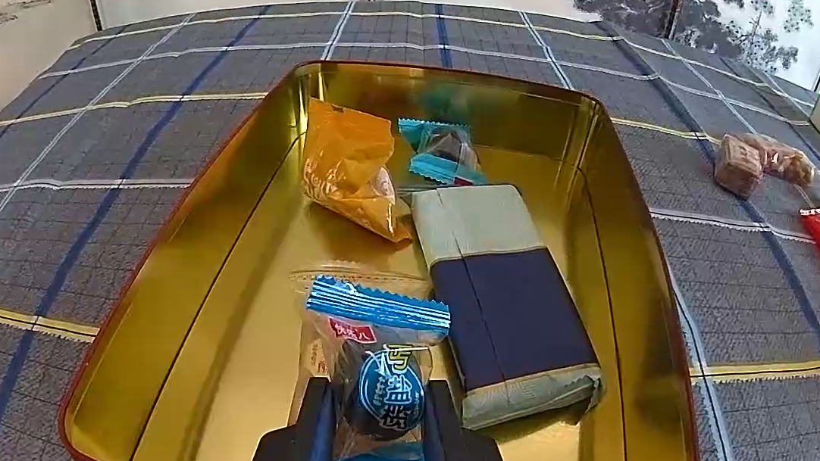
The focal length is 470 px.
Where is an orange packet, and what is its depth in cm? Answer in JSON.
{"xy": [349, 169], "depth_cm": 20.5}
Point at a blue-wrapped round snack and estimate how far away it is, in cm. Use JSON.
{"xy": [389, 386], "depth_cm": 10.6}
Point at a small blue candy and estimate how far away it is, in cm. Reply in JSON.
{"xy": [444, 150], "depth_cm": 23.3}
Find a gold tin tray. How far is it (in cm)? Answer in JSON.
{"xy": [641, 244], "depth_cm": 16.2}
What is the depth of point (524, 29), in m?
0.450
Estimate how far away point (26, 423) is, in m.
0.149
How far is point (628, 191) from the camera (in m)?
0.180
